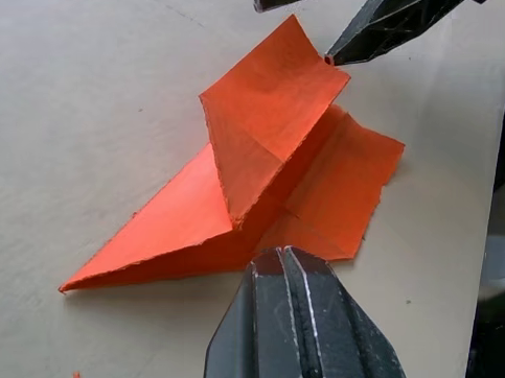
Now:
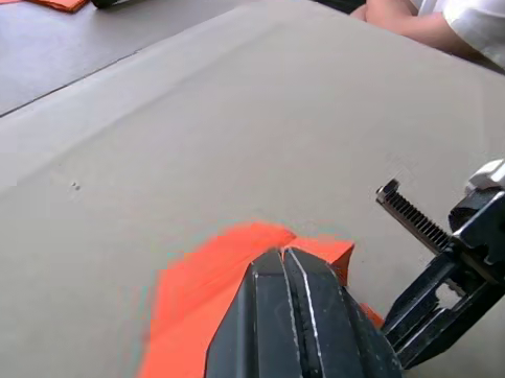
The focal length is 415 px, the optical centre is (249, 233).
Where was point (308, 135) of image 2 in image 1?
out of view
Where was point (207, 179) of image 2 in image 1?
out of view
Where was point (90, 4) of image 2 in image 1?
out of view
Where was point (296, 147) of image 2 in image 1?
out of view
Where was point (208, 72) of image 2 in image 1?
out of view
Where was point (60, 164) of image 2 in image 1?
out of view
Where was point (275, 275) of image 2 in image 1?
on the gripper
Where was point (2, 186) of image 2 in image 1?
out of view
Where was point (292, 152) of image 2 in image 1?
out of view
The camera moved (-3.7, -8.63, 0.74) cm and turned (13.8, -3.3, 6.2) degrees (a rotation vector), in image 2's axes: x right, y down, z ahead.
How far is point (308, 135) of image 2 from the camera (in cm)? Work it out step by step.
Match in image 1: out of view, so can't triangulate
Estimated depth ≈ 32.6 cm
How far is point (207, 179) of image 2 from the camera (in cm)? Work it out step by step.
Match in image 1: out of view, so can't triangulate
Estimated depth ≈ 26.6 cm
